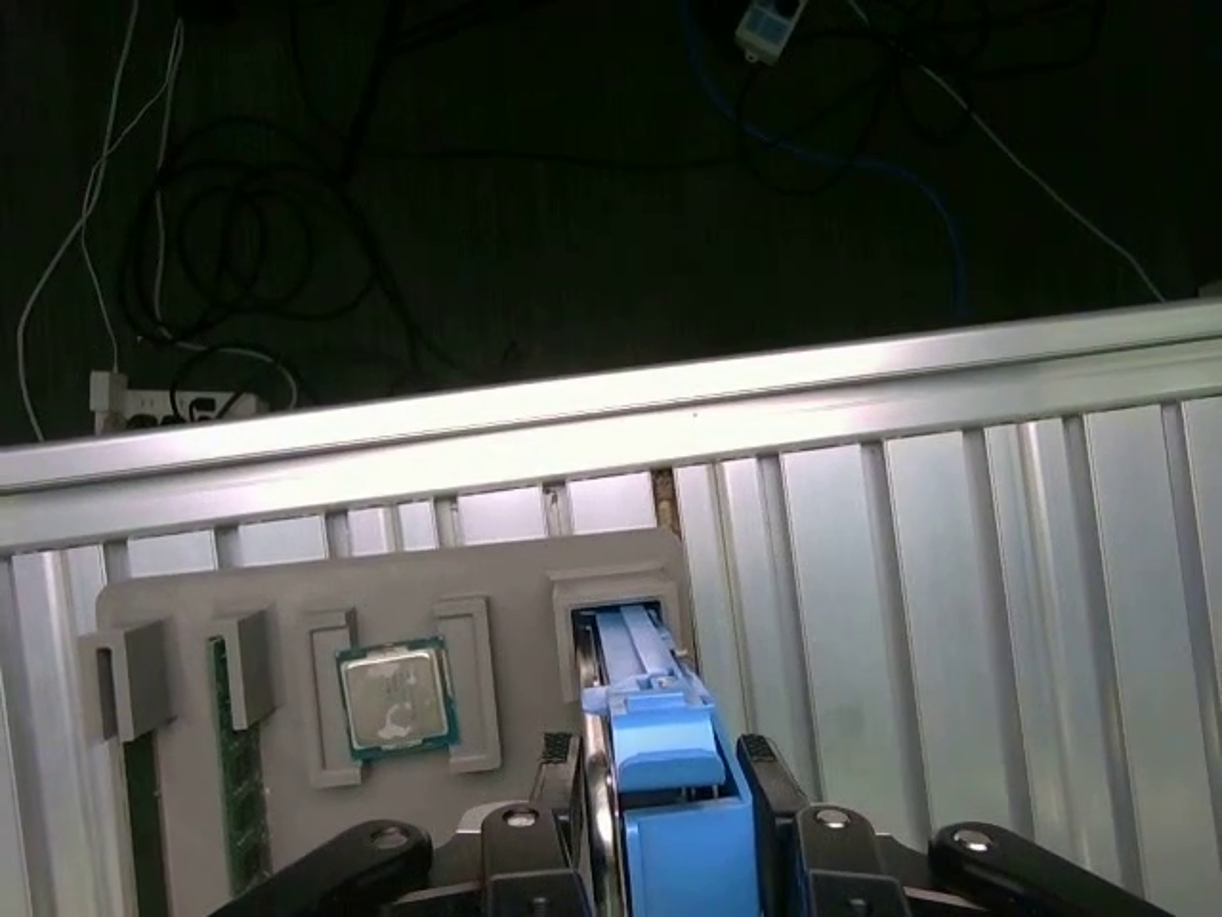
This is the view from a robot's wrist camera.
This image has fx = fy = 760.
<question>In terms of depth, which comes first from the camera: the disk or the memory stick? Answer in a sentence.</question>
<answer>Comparing how far the disk and the memory stick are from the camera, the nearer is the disk.</answer>
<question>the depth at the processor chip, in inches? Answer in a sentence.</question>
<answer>In this image, the depth of the processor chip is roughly 10.0in.</answer>
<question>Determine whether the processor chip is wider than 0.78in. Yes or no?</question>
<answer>yes</answer>
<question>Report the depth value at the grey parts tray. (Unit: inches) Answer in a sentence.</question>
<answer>The estimated depth of the grey parts tray from the camera is 10.5in.</answer>
